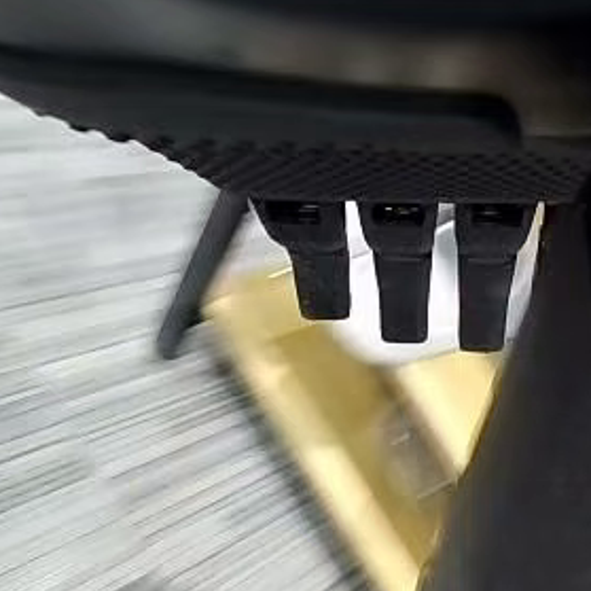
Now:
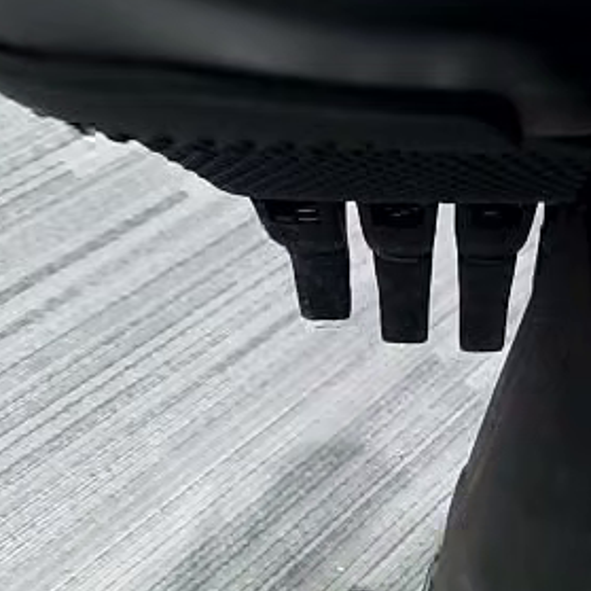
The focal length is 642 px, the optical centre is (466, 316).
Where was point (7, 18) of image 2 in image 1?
on the gripper
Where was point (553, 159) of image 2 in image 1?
on the gripper
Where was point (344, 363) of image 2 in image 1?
out of view
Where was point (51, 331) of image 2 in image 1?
out of view
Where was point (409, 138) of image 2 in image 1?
on the gripper
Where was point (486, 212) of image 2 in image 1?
on the gripper
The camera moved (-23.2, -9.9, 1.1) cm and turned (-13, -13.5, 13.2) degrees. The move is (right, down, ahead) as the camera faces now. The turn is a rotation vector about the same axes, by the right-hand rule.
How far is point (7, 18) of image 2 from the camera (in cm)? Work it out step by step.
In image 1: it moves with the camera, so can't triangulate
Estimated depth ~ 5.2 cm
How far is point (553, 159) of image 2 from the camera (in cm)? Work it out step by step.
In image 1: it moves with the camera, so can't triangulate
Estimated depth ~ 6.6 cm
